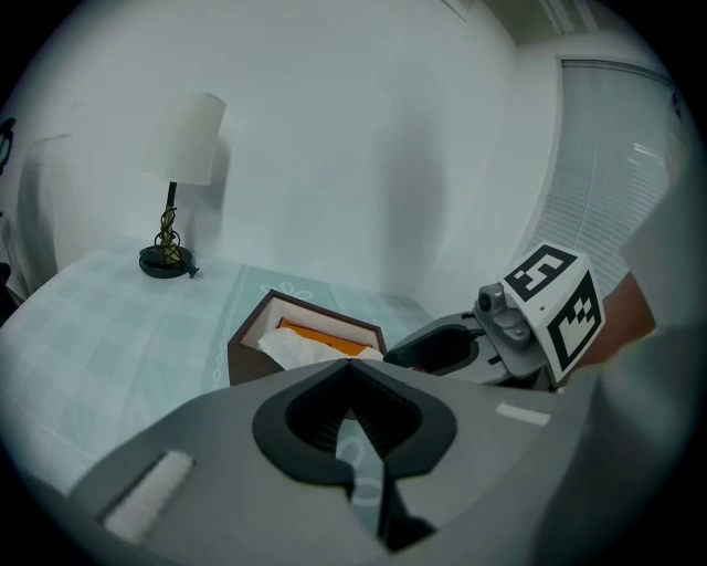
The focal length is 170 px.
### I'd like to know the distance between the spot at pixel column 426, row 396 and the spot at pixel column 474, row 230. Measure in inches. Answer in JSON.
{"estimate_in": 30.5}

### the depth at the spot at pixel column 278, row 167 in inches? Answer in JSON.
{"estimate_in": 14.3}

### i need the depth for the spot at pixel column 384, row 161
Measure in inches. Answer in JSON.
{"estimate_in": 17.4}

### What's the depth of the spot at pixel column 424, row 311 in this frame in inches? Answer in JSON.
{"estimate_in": 29.5}

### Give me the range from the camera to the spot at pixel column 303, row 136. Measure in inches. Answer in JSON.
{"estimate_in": 13.4}

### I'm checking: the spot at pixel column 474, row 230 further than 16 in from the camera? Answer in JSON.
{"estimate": true}

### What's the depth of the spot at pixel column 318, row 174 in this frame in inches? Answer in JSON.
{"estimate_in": 16.0}

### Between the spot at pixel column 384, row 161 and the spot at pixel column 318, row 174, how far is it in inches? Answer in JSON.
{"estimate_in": 8.2}

